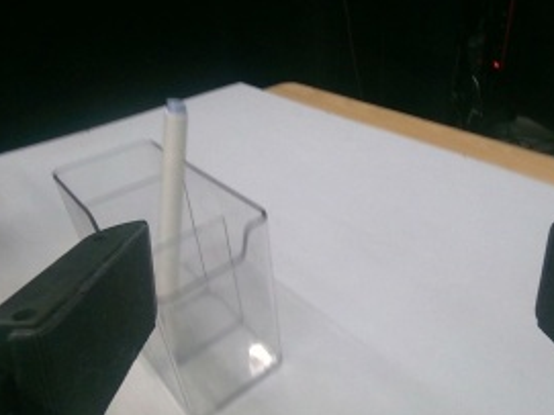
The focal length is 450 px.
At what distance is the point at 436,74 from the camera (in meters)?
1.691

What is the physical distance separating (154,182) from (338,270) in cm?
14.2

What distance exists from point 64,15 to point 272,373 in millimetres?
1111

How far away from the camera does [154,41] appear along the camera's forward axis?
1.229m

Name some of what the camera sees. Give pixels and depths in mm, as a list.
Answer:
- stick (172, 185): 255 mm
- box (203, 297): 194 mm

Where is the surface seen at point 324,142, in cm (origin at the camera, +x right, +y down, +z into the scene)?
(5.5, -7.6, 51.6)

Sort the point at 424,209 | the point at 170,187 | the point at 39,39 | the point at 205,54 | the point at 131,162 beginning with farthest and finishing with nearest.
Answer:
1. the point at 205,54
2. the point at 39,39
3. the point at 424,209
4. the point at 131,162
5. the point at 170,187

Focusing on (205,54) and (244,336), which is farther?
(205,54)

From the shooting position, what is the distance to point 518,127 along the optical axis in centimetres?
214.3

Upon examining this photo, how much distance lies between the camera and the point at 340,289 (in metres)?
0.306

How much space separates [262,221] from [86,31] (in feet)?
3.665

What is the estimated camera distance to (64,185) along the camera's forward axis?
0.793ft

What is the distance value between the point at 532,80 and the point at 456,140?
5.180 feet

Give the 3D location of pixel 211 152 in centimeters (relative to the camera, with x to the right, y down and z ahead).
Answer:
(-7.4, -6.3, 51.4)

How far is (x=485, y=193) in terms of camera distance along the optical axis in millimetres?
395

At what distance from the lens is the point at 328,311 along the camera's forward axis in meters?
0.290

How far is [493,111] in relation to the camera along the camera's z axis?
2.085 meters

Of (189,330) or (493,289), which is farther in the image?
(493,289)
